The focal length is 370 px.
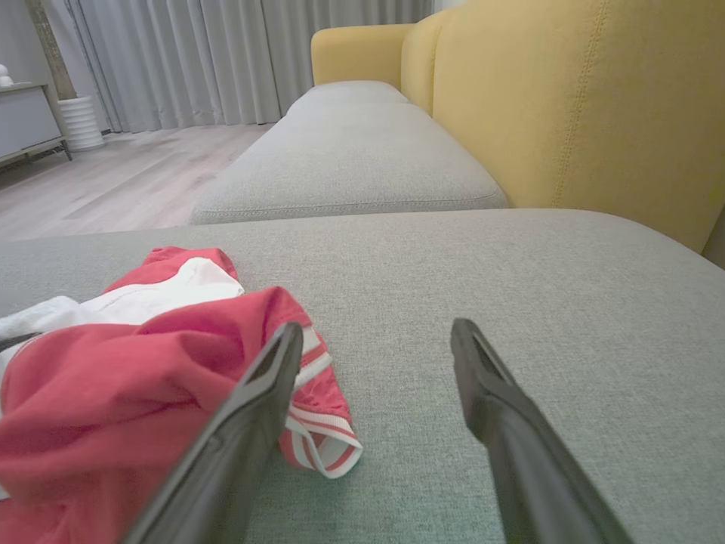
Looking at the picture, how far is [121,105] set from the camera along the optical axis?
347.7 cm

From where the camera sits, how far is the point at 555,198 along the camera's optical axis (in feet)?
1.91

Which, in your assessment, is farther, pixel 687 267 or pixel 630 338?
pixel 687 267

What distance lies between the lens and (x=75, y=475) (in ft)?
0.32

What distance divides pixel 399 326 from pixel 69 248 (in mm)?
373

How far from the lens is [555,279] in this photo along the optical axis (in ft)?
0.98

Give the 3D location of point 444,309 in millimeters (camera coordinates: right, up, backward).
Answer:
(59, -27, -264)

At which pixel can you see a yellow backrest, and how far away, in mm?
[605,114], 503 mm

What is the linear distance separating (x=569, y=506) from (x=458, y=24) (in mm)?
1336

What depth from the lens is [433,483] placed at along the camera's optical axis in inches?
6.41

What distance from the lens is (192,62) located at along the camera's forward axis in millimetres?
3357

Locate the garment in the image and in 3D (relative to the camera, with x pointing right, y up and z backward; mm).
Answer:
(113,393), at (-66, -32, -97)

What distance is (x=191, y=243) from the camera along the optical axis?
389 millimetres

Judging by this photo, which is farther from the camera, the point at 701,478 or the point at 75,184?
the point at 75,184

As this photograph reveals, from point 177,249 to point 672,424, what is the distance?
0.38 m

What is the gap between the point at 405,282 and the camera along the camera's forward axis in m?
0.30

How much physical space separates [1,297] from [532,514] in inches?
16.46

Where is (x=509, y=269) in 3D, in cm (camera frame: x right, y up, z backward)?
(12.5, 0.2, -31.4)

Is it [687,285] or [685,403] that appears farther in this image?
[687,285]
